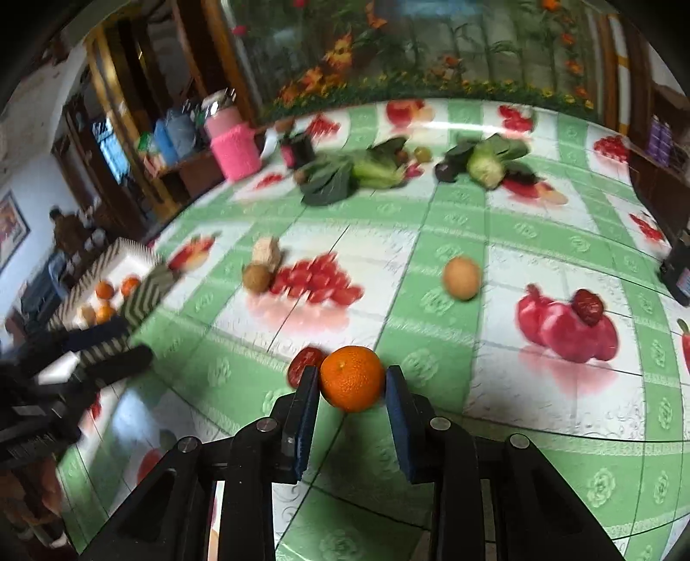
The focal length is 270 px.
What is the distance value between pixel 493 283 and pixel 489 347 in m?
0.053

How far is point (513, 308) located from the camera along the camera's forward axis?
0.492 feet

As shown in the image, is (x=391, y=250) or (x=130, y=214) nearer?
(x=391, y=250)

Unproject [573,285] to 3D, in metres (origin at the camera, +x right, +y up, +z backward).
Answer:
(0.172, 0.017, -0.147)

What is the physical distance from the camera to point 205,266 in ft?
0.867

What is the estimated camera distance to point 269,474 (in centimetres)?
6.3

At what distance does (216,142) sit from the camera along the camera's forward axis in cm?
38.0

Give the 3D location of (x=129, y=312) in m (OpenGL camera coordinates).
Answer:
(-0.230, -0.006, -0.212)

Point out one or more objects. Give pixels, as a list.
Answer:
- red date (302, 362)

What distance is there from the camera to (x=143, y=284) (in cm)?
22.1

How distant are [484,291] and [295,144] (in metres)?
0.368

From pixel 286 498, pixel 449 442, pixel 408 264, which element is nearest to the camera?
pixel 449 442

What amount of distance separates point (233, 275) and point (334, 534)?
0.742 feet

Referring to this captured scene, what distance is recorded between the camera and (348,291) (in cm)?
19.0

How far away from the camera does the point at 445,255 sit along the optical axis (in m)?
0.193

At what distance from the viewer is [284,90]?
100.1 centimetres

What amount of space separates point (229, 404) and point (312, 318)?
8.1 cm
